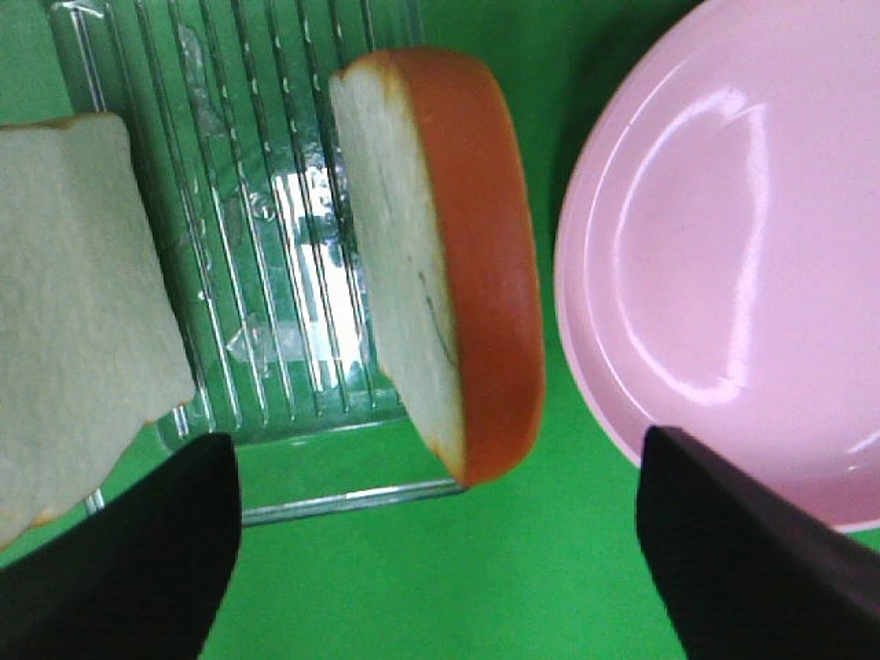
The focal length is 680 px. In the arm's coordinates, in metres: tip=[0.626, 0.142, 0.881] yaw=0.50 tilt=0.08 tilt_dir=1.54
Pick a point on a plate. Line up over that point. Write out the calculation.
Plate: pixel (719, 239)
Where the gripper would land: (428, 399)
Error right in the image ≈ 0.115 m
Error up in the image ≈ 0.016 m
Image right, in the arm's axes = (cos(yaw), sin(yaw)) = (cos(0.50), sin(0.50)) = (0.878, 0.479)
Image up, in the arm's axes = (-sin(yaw), cos(yaw)) = (-0.479, 0.878)
Move = error right * image right + error up * image up = 0.115 * (0.878, 0.479) + 0.016 * (-0.479, 0.878) = (0.093, 0.069) m
New position = tip + move = (0.626, 0.142) + (0.093, 0.069) = (0.719, 0.211) m
Length of the move = sqrt(0.093^2 + 0.069^2) = 0.116 m
Lined up already (within 0.02 m)? 0.116 >= 0.02, so no
